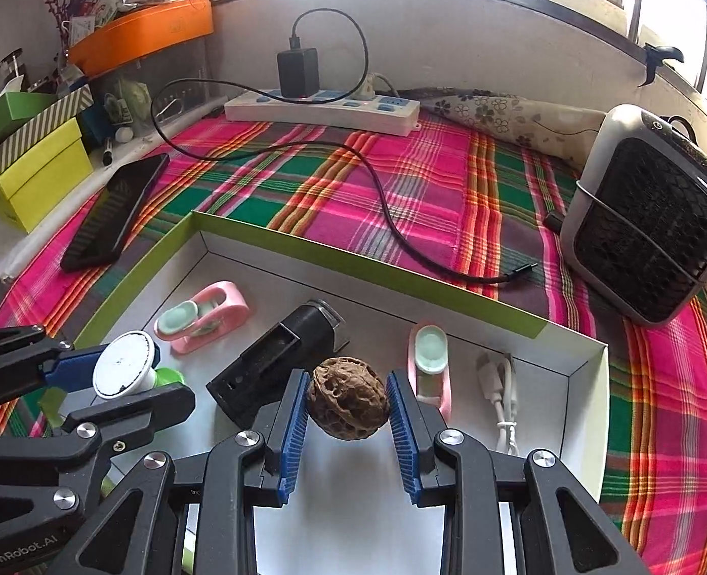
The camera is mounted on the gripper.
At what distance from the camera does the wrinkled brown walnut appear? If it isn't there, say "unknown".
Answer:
~10.2 centimeters
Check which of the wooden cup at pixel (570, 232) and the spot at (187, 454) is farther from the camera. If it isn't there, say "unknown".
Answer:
unknown
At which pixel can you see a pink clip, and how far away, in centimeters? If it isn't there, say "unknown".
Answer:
(203, 315), 13.8 centimeters
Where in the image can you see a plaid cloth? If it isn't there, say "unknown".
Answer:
(423, 178)
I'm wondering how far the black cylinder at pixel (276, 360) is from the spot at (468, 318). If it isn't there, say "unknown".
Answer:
~8.9 centimeters
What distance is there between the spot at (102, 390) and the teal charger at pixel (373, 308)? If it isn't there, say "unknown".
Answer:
unknown
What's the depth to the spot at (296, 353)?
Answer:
~12.8 centimeters
